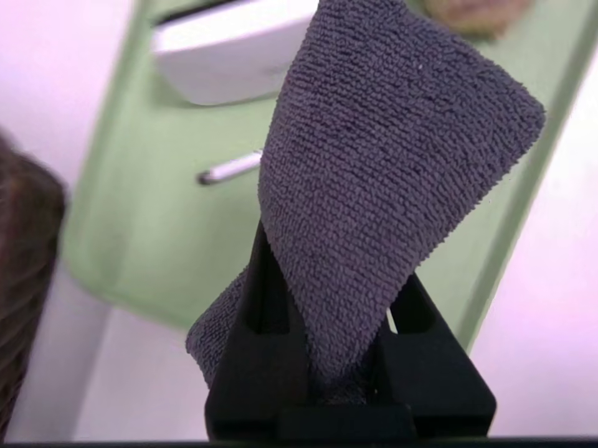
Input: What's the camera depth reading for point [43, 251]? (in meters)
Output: Approx. 0.242 metres.
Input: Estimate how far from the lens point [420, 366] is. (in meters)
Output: Approx. 0.078 metres.
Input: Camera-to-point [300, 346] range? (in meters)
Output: Approx. 0.080 metres.
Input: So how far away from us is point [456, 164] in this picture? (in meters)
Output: Approx. 0.079 metres.
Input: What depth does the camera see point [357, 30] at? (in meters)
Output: Approx. 0.082 metres.
